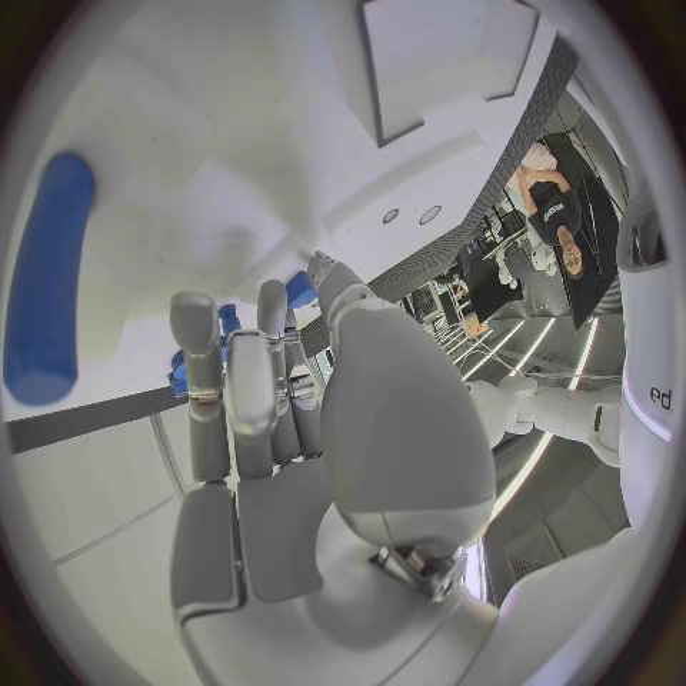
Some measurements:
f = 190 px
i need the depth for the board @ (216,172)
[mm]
50 mm from the camera.
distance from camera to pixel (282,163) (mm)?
Maybe 62 mm.
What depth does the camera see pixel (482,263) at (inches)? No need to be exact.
Looks like 85 in.
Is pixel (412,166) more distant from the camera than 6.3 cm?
Yep
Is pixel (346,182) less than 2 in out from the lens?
Nope
